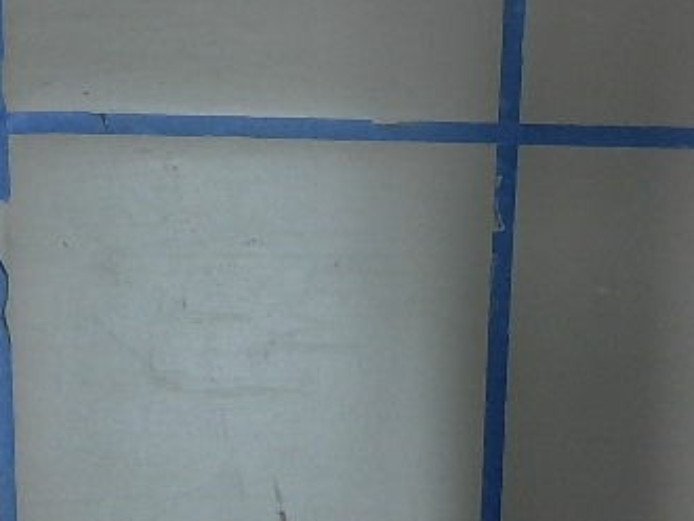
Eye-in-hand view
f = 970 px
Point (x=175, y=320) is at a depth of 476 millimeters.
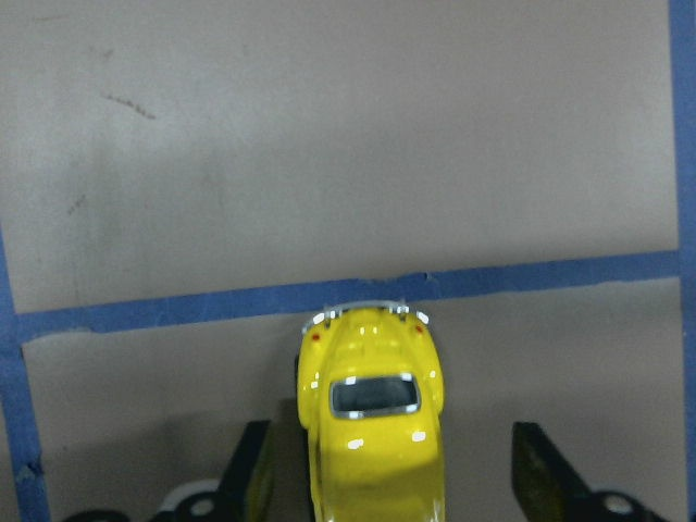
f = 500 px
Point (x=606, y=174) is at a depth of 185 millimeters.
